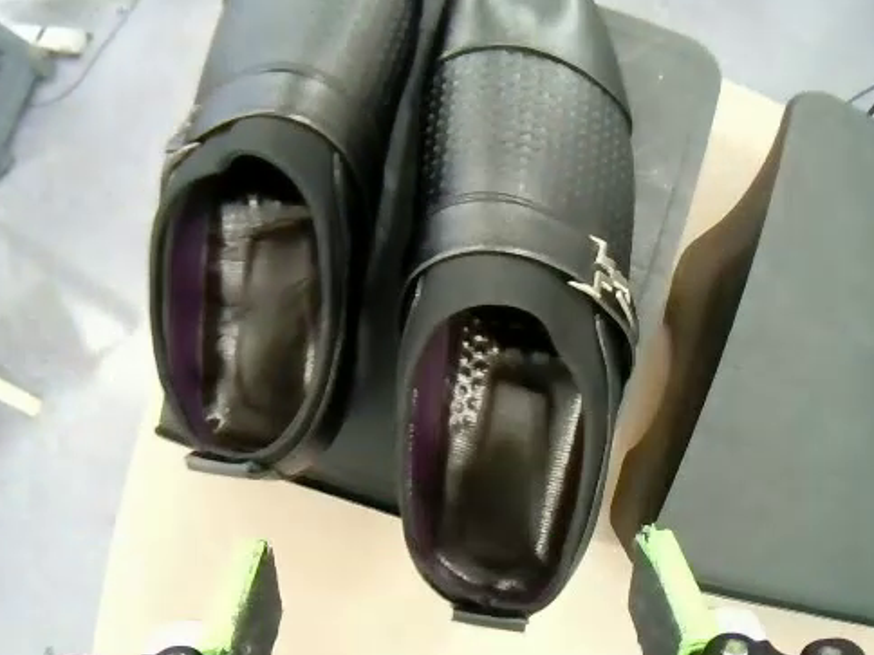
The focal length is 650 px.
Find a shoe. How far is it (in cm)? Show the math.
Pixel: (519, 338)
Edge pixels: (413, 267), (627, 286)
Span in pixels = √((627 − 413)² + (286 − 267)²) = 215 px
True span ≈ 6.9 cm
Distance from the camera = focal length × true span ÷ span in pixels = 650 × 6.9 ÷ 215 = 20.9 cm
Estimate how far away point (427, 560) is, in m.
0.204
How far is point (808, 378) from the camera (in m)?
0.282
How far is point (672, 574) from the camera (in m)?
0.114
